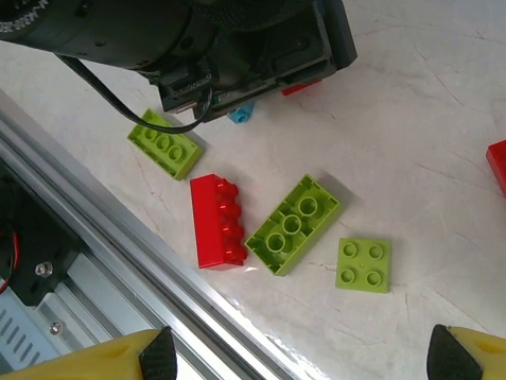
Suppose someone pokes the green square so it slides right in the picture; does it go toward the centre or away from the centre of the frame?

away from the centre

If the image centre were the origin and the x-axis pointed left, would the green square's x value be negative or positive?

negative

